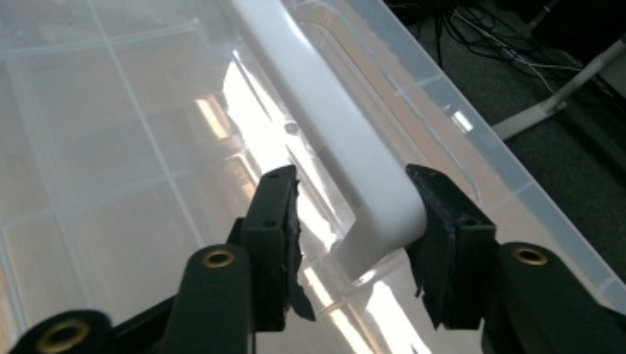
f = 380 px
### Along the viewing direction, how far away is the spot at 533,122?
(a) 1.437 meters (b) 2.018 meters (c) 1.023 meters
(a)

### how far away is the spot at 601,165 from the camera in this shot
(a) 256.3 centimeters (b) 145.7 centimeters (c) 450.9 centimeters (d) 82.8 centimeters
(b)

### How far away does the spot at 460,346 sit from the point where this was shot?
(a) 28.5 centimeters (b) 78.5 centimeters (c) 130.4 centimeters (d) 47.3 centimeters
(a)

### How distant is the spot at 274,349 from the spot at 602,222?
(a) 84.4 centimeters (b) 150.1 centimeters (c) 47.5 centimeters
(b)

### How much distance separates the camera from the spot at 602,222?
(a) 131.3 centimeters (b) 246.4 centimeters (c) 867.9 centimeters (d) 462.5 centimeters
(a)

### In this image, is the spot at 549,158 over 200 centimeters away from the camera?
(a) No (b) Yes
(a)

